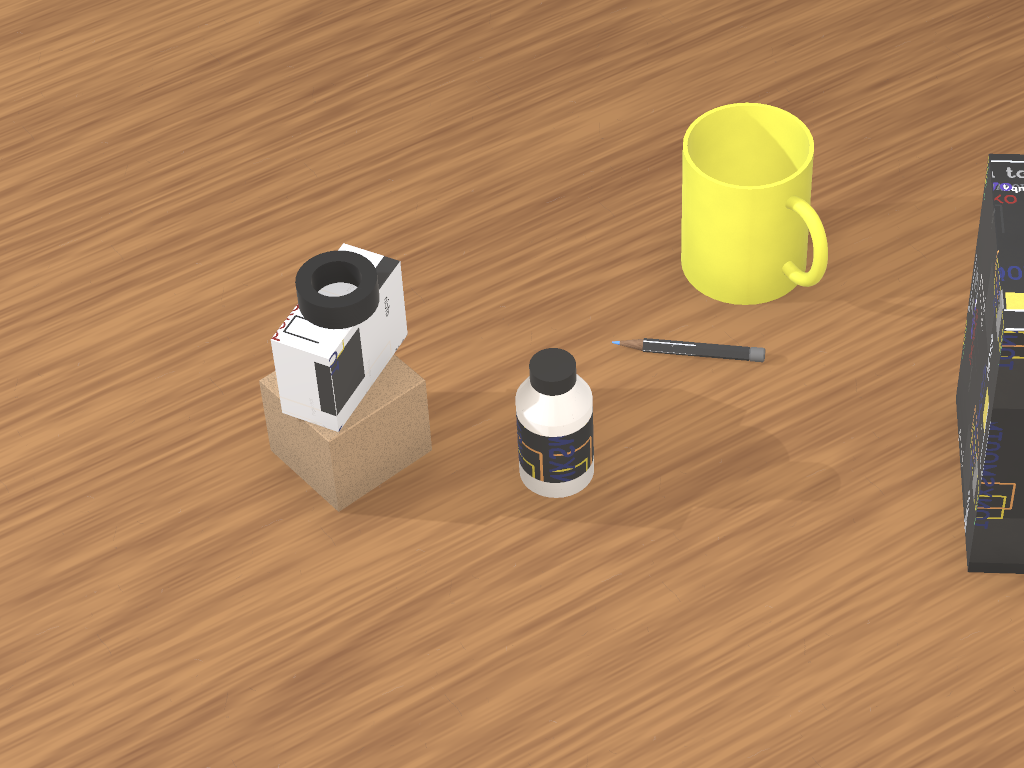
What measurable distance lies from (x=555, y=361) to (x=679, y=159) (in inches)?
13.14

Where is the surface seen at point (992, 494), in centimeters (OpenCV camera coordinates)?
(29.5, 6.8, 151.0)

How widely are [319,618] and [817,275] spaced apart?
0.421 metres

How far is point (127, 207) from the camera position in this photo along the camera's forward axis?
1835 mm

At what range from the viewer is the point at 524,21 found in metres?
1.968

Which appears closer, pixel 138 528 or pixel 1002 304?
pixel 1002 304

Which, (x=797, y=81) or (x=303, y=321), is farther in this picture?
(x=797, y=81)

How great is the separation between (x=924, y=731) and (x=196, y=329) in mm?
594

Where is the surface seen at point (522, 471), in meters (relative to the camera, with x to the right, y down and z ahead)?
(0.007, 0.058, 1.626)

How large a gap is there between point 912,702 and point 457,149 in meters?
0.595

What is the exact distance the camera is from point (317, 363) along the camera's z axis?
5.034 feet

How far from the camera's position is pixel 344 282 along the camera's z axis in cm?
157.0

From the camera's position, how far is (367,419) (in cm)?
158.6

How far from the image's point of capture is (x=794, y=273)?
5.632 ft

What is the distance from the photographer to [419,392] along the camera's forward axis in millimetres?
1609

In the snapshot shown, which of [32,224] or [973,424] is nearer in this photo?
[973,424]

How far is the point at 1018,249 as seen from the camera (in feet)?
4.756
